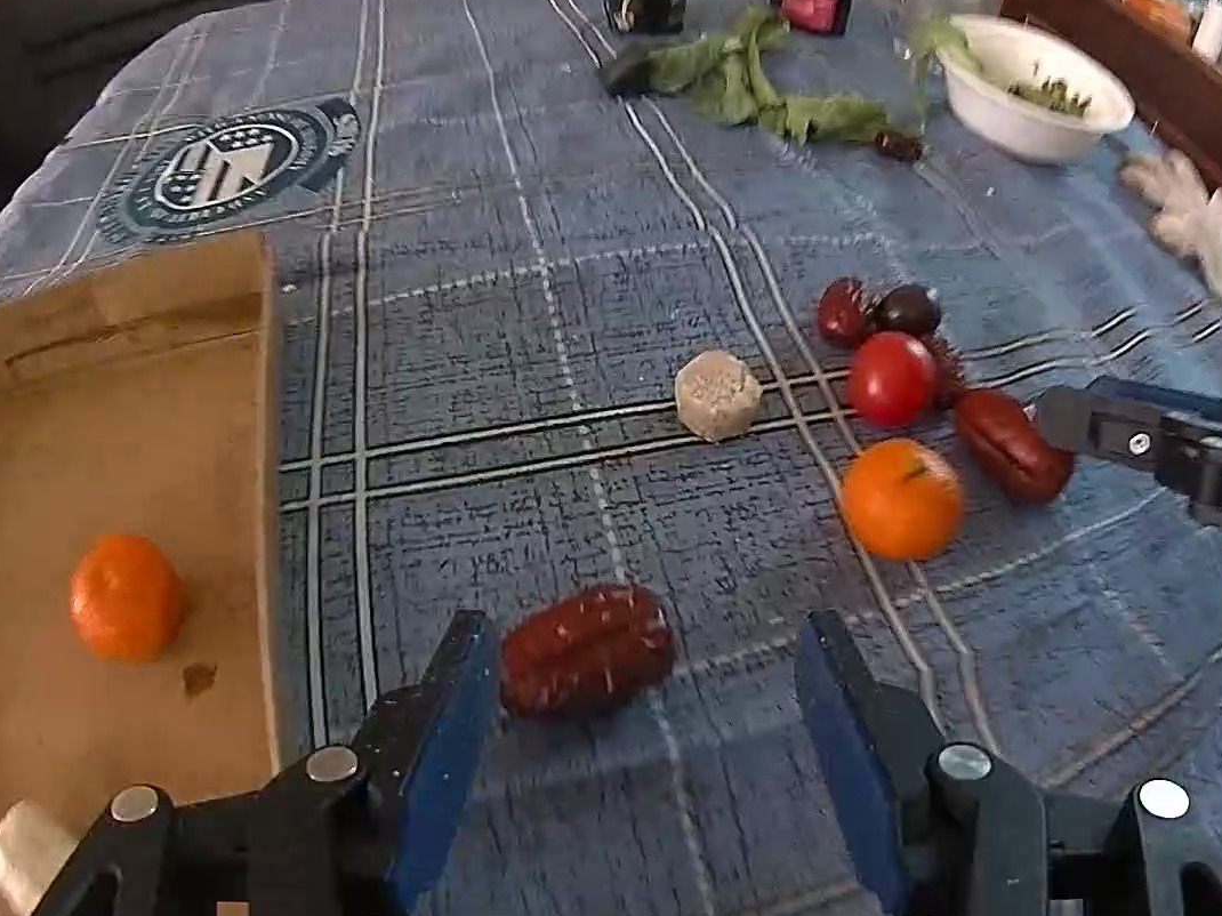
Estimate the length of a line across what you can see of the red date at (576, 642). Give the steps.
True span ≈ 2.8 cm
Edges: (557, 601), (608, 710)
Span in pixels = √((608 − 557)² + (710 − 601)²) = 120 px
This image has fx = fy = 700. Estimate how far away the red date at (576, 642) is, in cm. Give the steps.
Depth = focal length × true span / span in pixels = 700 × 2.8 / 120 = 16.3 cm
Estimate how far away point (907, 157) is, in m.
0.354
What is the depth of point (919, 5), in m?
0.459
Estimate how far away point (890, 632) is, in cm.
18.2
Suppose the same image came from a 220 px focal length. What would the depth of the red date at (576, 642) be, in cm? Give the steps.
Depth = focal length × true span / span in pixels = 220 × 2.8 / 120 = 5.1 cm
